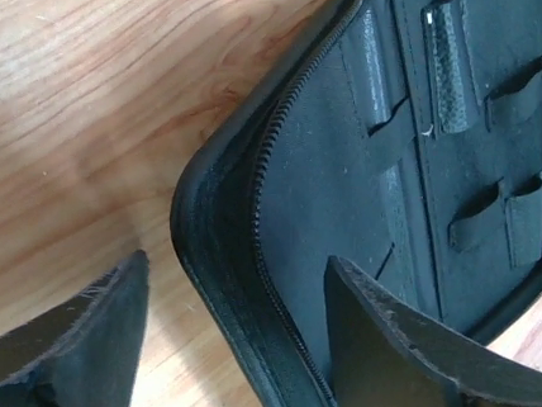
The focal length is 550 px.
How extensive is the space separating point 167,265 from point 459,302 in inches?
7.02

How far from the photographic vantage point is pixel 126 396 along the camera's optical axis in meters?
0.122

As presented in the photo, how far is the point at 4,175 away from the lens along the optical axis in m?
0.117

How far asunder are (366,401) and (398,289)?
12.6cm

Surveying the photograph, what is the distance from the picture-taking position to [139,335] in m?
0.142

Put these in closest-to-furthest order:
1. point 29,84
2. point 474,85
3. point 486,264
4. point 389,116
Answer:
point 29,84
point 389,116
point 474,85
point 486,264

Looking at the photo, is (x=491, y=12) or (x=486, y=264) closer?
(x=491, y=12)

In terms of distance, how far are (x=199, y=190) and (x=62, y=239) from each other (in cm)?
4.1

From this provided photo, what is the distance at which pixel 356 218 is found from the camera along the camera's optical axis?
194mm

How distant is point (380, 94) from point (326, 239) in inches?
2.09

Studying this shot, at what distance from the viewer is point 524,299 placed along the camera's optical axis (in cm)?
31.4

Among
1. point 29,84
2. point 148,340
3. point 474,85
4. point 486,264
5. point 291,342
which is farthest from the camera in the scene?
point 486,264

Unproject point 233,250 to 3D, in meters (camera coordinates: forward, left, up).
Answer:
(0.120, 0.008, -0.010)

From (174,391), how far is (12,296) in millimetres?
68

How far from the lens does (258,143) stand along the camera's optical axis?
0.121 m

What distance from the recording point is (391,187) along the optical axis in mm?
208

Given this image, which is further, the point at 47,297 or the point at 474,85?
the point at 474,85

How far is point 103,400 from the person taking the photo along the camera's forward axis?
101 mm

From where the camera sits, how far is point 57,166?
0.125 m

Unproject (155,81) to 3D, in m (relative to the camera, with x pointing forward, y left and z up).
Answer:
(0.137, 0.029, 0.031)

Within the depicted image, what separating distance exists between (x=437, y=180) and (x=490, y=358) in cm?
15.6

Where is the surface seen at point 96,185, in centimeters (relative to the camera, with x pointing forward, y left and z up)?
(13.4, 4.3, 0.4)

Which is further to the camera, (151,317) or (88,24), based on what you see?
(151,317)
